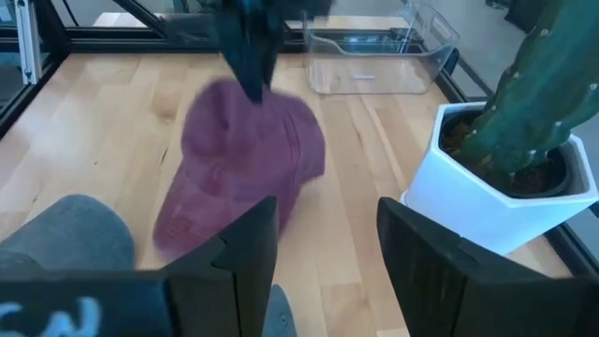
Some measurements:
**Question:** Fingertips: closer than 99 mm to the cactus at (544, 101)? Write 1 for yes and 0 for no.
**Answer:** 0

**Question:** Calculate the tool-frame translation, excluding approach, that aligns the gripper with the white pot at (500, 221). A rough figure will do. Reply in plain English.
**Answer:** Just 156 mm to the right and 73 mm down.

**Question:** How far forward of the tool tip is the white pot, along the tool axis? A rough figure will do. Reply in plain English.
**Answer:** The white pot is 123 mm ahead.

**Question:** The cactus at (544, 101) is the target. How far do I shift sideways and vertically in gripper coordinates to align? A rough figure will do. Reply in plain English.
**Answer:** To line the gripper up with the cactus at (544, 101) in its own frame, it should move 166 mm to the right and 25 mm up.

